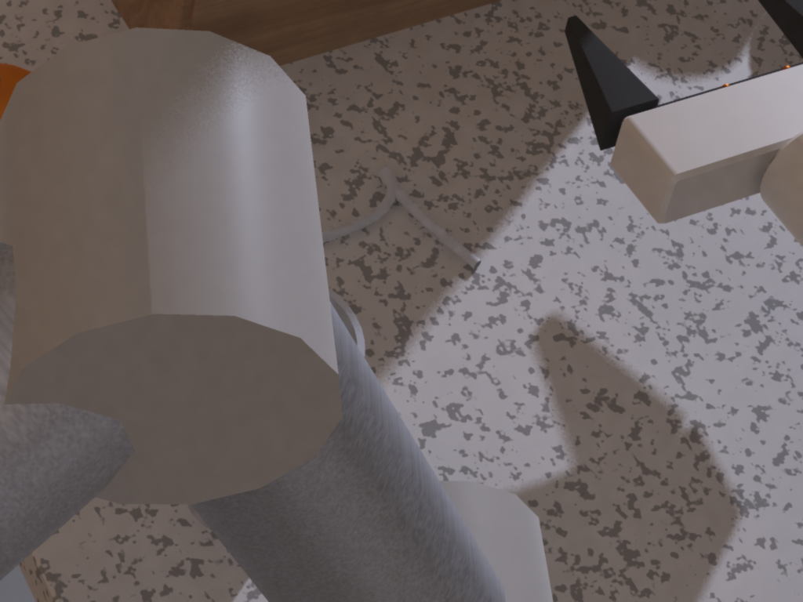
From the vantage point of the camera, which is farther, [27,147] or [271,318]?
[27,147]

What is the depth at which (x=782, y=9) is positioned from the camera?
1.096 meters

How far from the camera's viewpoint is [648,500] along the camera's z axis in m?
1.030

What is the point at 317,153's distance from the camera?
1118 mm

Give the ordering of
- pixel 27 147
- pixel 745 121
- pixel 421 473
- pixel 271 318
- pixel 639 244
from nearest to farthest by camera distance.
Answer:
pixel 271 318 < pixel 27 147 < pixel 421 473 < pixel 745 121 < pixel 639 244

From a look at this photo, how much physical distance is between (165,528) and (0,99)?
0.202m

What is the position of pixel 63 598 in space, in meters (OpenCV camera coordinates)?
(-0.137, 0.121, 0.948)

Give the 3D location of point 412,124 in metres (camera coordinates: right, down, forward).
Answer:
(0.006, -0.086, 1.141)

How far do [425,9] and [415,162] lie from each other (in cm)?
9.4

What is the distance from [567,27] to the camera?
1069mm

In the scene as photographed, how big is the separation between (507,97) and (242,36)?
140 millimetres

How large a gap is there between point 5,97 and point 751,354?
36.2 cm

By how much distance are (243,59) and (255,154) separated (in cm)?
3.4

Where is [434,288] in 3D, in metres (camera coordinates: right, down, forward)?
(0.015, -0.006, 1.081)

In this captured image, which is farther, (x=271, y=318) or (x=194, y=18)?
(x=194, y=18)

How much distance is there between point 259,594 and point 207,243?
404 millimetres

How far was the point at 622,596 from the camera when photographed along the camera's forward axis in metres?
0.997

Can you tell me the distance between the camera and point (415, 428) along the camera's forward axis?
103.1 cm

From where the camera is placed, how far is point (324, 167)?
111.4cm

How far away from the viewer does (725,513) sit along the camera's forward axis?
103.4cm

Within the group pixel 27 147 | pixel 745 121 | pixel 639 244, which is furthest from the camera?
pixel 639 244

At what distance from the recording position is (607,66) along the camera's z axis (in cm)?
104.2

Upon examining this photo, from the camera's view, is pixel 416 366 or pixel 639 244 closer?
pixel 416 366
